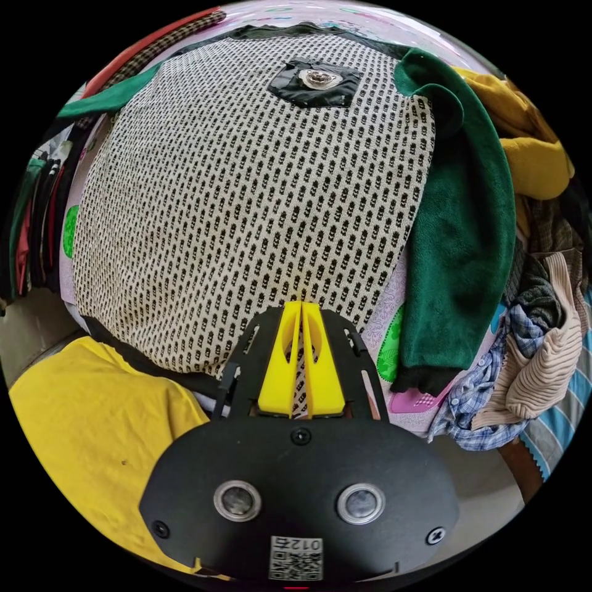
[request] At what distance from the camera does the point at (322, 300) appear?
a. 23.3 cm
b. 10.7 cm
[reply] a
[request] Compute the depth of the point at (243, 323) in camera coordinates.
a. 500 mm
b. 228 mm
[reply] b
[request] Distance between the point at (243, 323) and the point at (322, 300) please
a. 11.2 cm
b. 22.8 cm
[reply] a
